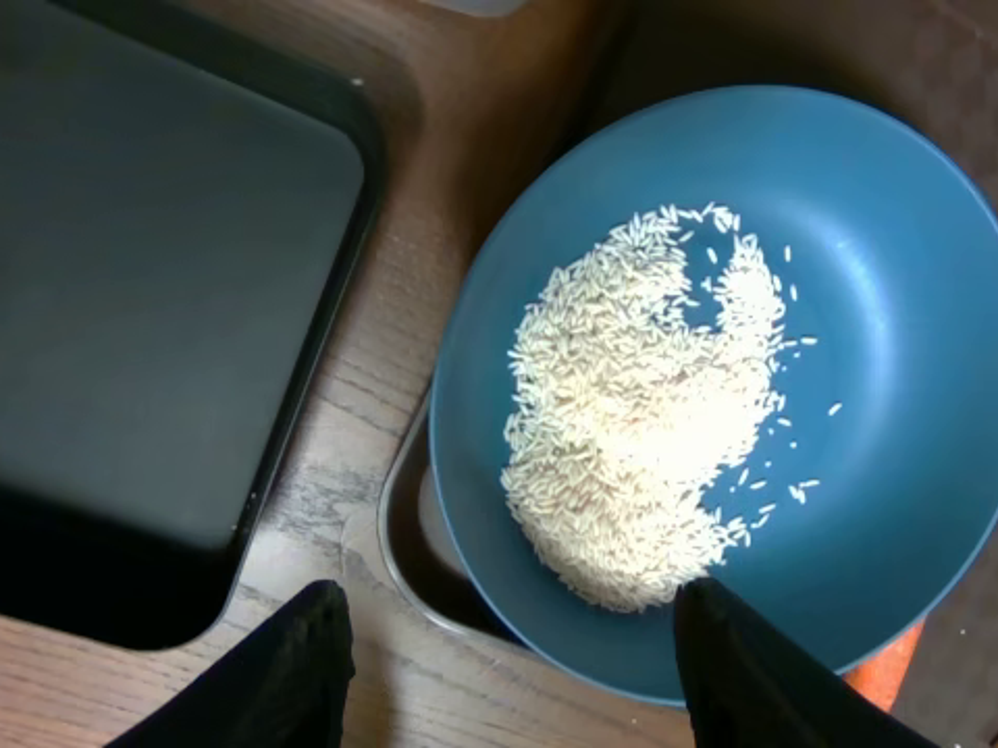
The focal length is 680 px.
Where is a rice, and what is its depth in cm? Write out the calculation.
Pixel: (645, 402)
Opposite edges: (628, 608), (654, 212)
Span in pixels = sqrt((654 - 628)^2 + (608 - 212)^2) = 397 px
Actual span ≈ 14.7 cm
Distance = focal length * actual span / span in pixels = 680 * 14.7 / 397 = 25.2 cm
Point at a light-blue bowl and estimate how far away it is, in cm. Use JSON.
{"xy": [838, 185], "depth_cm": 22.7}
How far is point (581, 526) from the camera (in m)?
0.250
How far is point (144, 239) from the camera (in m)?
0.224
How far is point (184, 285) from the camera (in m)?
0.228
